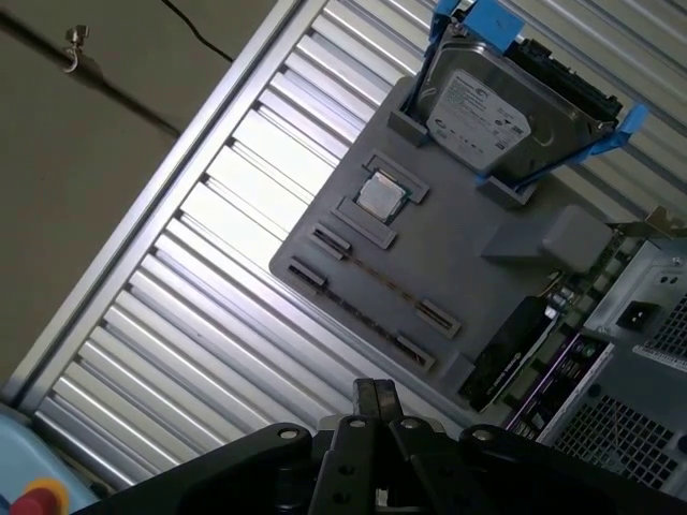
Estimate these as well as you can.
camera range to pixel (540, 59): 211 millimetres
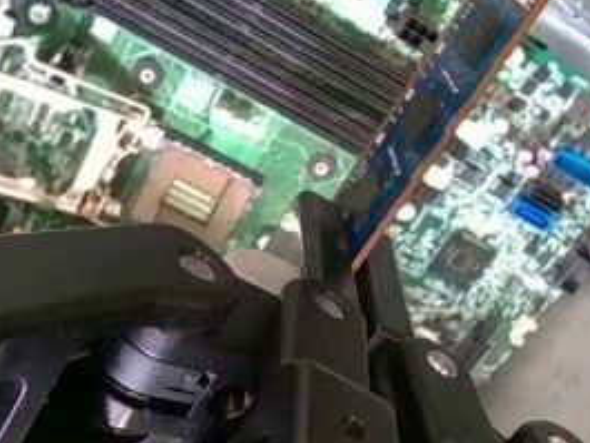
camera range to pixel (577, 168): 346 millimetres
